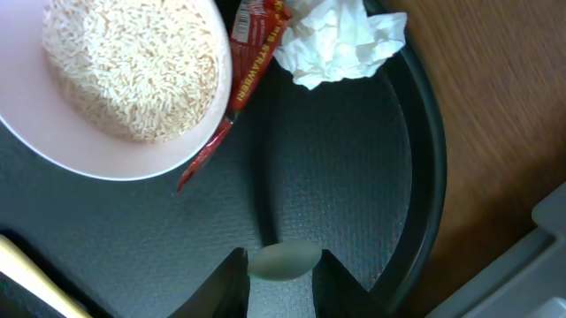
Question: Work out how far the point at column 415, row 294 is from the camera's viewpoint.
Answer: 26.2 centimetres

Question: Work out how far the point at column 464, row 182 is from the camera's viewpoint.
Answer: 23.3 centimetres

Question: Work out how far the point at column 429, row 127 is from the camera's viewpoint.
Answer: 19.8 centimetres

